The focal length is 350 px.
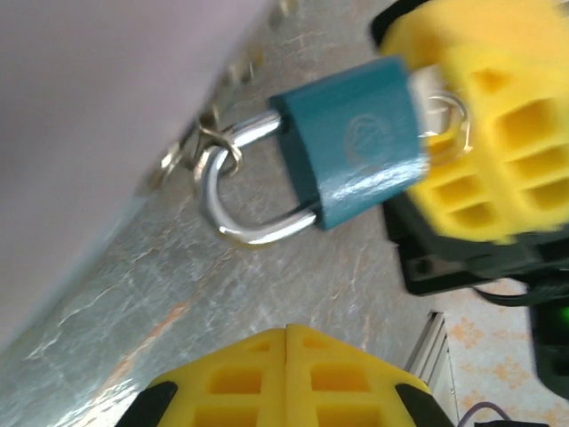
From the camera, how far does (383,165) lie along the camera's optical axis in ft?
0.21

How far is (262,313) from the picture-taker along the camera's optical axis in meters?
0.21

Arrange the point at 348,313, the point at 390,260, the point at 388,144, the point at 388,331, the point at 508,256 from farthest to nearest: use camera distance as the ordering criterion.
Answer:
the point at 390,260 → the point at 388,331 → the point at 348,313 → the point at 508,256 → the point at 388,144

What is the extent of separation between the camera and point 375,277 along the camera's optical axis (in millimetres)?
380

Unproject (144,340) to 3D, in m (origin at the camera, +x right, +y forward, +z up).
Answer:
(-0.058, 0.147, -0.053)

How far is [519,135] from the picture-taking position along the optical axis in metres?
0.07

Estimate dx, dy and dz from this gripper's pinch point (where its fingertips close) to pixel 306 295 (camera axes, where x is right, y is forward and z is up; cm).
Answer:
(1.8, 16.6, -2.6)

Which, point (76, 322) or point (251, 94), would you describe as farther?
point (251, 94)

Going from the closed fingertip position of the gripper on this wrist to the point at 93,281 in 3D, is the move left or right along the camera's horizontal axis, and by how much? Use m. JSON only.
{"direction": "left", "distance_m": 0.072}

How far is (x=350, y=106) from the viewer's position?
0.208ft

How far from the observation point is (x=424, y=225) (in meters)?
0.10

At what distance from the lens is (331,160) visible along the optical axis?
0.06m

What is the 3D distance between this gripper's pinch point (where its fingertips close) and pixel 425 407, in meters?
0.04

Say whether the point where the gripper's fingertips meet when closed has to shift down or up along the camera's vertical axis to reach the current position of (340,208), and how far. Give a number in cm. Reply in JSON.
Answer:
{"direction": "up", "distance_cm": 3.6}

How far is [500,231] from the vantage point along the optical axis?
0.09 m

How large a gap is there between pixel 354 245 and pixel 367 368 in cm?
27.9

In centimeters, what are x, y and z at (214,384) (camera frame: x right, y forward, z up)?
(-1.3, 6.9, -3.4)

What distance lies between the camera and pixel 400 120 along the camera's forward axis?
2.56 inches

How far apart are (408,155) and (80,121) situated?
0.13 metres

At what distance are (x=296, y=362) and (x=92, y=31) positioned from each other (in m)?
0.15

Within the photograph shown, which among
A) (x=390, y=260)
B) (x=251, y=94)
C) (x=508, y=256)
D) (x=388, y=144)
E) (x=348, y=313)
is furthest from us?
(x=390, y=260)

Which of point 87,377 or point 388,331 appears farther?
point 388,331

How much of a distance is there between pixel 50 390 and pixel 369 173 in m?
0.13

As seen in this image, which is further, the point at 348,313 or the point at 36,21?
the point at 348,313

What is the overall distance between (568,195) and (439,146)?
0.113 feet

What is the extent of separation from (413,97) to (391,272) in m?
0.39

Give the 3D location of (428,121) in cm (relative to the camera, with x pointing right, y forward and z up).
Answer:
(3.1, 7.3, 2.0)
